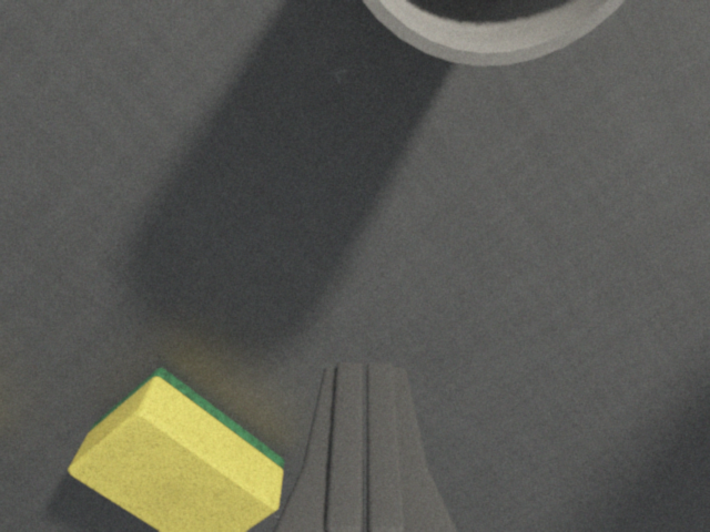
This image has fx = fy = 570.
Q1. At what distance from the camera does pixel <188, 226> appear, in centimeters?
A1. 24.5 centimeters, roughly.

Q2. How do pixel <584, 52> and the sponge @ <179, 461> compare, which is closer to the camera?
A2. Pixel <584, 52>.

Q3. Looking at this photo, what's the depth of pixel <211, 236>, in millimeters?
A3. The depth is 247 millimeters.

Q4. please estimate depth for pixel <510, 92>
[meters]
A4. I'd estimate 0.221 meters.

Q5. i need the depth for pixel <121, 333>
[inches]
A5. I'd estimate 10.6 inches.

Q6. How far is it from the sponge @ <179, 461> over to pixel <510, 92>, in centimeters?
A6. Close to 21.6 centimeters.

